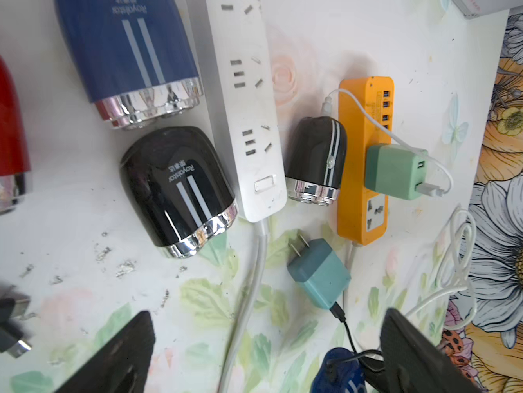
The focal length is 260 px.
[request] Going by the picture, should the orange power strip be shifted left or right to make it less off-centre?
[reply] left
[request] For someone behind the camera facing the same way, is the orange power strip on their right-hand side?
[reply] yes
